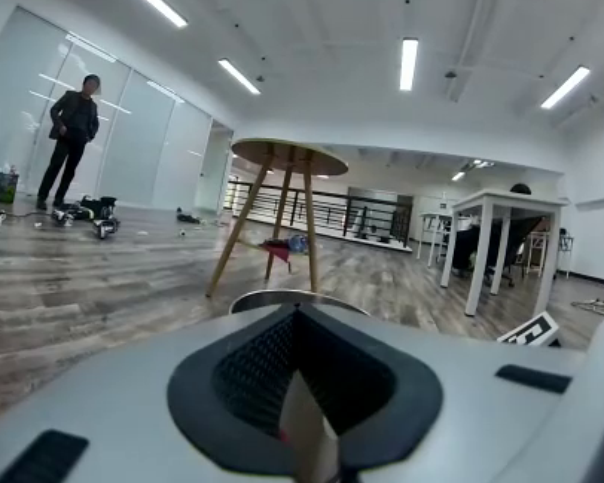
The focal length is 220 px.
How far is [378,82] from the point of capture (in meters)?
4.057

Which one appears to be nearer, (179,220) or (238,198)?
(179,220)

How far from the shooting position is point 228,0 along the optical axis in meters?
2.307

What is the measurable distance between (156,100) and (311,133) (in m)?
3.477

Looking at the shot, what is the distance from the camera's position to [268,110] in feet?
17.318

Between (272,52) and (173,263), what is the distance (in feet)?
15.721

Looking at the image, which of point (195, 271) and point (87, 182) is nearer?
point (195, 271)

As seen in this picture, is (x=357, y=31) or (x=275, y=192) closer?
(x=357, y=31)

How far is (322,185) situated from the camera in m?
5.888

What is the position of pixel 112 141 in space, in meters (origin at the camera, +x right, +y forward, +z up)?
(-3.157, 2.762, 1.525)

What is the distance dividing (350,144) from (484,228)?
4.105 meters

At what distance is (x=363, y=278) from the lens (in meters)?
1.890

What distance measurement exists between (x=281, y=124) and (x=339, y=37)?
102.09 inches

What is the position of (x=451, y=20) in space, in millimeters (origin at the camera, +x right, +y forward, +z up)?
(2324, 1976, 3160)

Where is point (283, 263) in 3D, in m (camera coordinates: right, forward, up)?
(-0.158, 1.930, -0.193)

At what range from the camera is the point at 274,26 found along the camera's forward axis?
290.2 cm

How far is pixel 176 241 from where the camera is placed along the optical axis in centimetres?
182.4

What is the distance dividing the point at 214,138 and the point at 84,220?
471.0 centimetres

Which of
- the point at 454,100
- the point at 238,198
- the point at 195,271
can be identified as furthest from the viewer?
the point at 238,198

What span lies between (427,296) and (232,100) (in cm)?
604.7

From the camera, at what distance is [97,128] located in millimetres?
1898

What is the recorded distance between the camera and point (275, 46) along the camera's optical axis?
11.436ft

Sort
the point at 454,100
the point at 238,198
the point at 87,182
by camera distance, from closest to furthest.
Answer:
the point at 87,182 < the point at 454,100 < the point at 238,198
